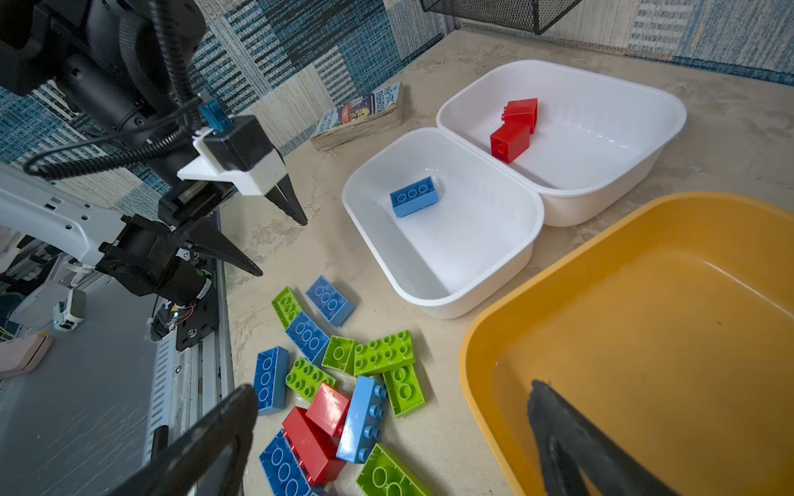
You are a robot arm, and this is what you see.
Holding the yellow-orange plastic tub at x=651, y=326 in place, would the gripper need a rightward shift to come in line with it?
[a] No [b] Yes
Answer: [b] Yes
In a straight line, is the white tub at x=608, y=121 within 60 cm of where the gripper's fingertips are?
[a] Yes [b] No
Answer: [a] Yes
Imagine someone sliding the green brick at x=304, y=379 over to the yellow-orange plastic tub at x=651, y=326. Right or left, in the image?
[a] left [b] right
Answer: [b] right
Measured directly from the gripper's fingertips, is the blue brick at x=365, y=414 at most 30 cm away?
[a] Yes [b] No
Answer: [a] Yes
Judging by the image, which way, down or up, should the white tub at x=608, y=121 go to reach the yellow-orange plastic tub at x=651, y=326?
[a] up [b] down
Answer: [b] down
